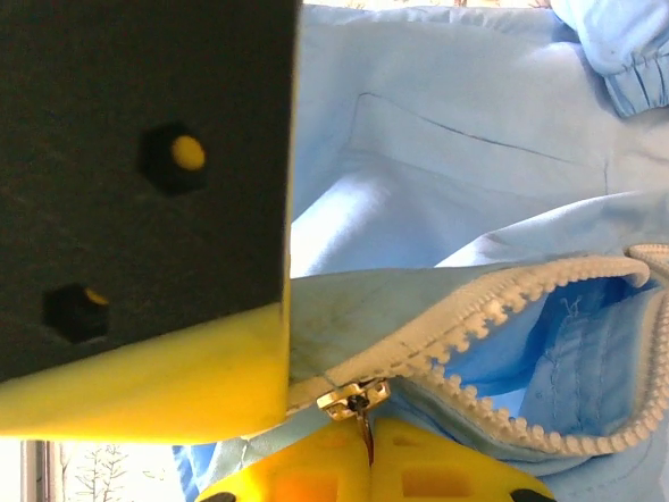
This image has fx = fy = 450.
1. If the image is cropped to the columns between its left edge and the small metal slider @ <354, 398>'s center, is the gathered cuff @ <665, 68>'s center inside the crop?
no
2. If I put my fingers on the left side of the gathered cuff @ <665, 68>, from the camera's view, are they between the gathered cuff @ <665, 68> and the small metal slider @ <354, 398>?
yes
